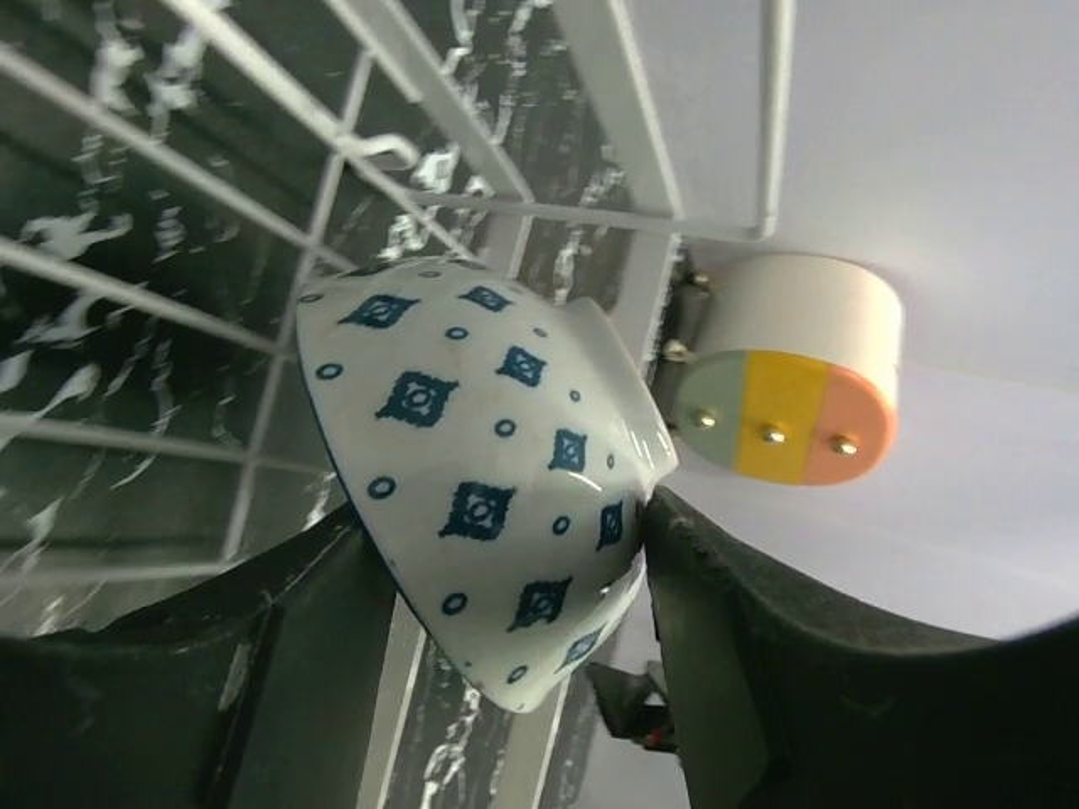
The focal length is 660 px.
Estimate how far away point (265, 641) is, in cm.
7.1
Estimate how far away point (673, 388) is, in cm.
78.3
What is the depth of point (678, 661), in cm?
10.6
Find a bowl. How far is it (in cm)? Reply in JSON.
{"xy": [496, 437], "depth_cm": 11.2}
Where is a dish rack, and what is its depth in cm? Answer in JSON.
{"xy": [440, 93], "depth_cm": 17.9}
